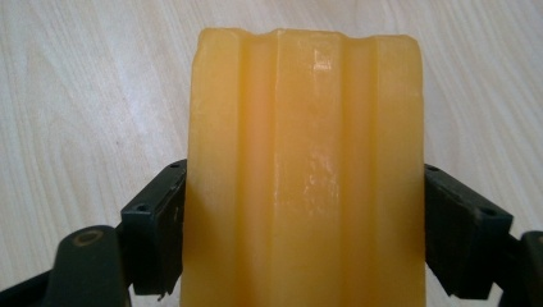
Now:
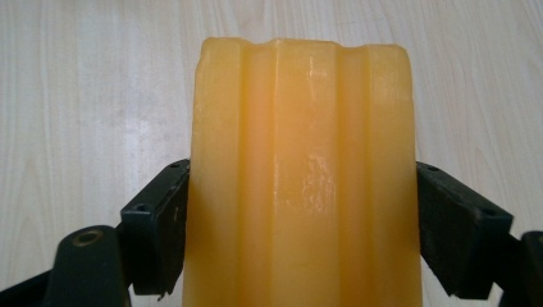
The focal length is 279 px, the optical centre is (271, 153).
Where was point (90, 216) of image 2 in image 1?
out of view
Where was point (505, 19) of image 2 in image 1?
out of view
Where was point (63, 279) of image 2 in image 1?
on the gripper
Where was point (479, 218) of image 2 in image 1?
on the gripper
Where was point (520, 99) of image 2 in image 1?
out of view
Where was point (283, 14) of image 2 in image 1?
out of view
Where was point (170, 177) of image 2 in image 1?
on the gripper
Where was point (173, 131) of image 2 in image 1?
out of view
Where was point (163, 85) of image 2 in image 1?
out of view
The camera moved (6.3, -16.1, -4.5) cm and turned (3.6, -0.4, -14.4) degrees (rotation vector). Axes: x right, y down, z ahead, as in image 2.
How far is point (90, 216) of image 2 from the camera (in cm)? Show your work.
Same point in image 1: out of view, so can't triangulate
Depth: about 20.6 cm
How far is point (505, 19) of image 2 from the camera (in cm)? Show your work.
Same point in image 1: out of view, so can't triangulate
Depth: about 25.6 cm
